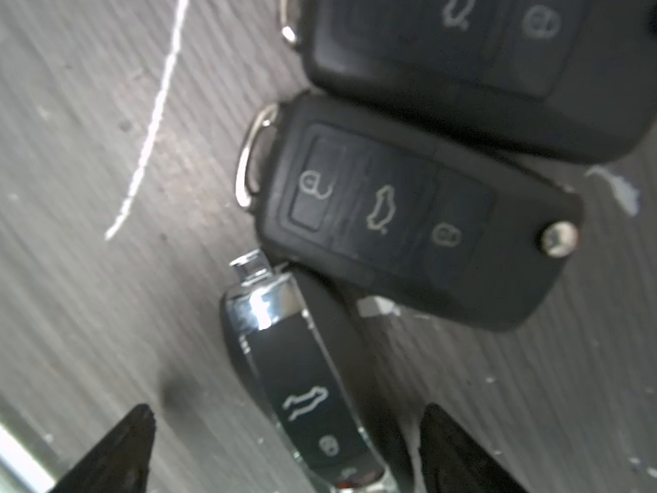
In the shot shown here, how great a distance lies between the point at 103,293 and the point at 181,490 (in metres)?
0.069

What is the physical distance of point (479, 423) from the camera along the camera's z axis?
10.0cm

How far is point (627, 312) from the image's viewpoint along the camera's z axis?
9.0 cm

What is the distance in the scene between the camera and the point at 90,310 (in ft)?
0.286

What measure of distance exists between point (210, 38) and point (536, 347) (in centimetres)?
10.5

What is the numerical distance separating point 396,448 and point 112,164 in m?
0.095

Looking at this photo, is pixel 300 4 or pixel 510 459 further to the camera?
pixel 510 459

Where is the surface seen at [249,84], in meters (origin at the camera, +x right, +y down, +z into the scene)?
(-0.018, -0.033, 0.070)

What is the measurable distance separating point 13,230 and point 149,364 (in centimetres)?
4.9

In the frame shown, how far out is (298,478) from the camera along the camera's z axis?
107mm

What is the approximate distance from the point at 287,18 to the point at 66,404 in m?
0.120

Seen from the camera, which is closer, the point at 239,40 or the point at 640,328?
the point at 239,40

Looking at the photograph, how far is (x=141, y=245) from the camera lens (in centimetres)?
8.1

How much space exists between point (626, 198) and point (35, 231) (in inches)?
5.64

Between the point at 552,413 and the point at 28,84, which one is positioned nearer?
the point at 28,84

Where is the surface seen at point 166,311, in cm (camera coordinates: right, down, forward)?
(-4.4, 1.6, 8.7)

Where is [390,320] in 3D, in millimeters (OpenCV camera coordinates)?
(16, 18, 89)

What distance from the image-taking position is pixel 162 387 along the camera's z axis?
0.095 m

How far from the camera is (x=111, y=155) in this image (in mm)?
74

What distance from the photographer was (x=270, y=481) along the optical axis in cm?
10.7

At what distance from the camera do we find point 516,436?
0.102 metres
